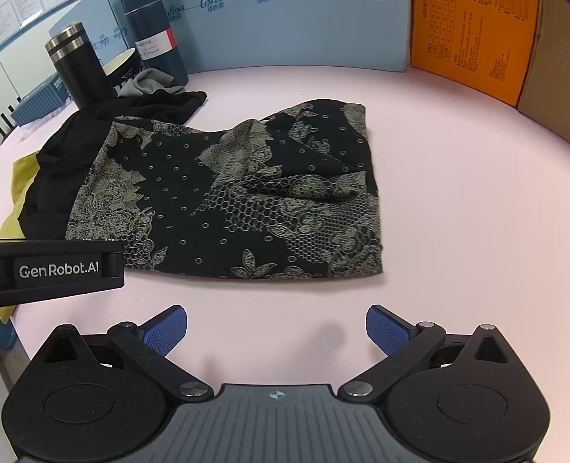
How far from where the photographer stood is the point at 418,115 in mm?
298

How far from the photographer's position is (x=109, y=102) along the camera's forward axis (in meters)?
0.337

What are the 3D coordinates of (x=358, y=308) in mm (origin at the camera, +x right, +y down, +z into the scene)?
(50, 51, 180)

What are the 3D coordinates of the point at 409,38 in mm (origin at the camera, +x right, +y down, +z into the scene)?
(213, -327, 359)

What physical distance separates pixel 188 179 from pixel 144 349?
0.221 metres

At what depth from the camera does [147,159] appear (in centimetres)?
28.3

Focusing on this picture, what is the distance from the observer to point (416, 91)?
334 mm

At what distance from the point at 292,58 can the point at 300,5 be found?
0.103m

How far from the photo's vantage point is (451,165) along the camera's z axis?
0.246 metres

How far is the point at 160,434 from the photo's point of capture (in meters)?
0.039

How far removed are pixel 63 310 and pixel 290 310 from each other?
8.78 inches

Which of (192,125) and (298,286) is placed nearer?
(298,286)

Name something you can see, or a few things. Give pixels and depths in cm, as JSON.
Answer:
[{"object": "pink table", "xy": [452, 215], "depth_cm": 21.3}]

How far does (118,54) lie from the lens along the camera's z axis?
0.462m

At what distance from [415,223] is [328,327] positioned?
0.111 m

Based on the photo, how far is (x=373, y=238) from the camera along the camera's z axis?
182mm

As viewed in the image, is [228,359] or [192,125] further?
[192,125]
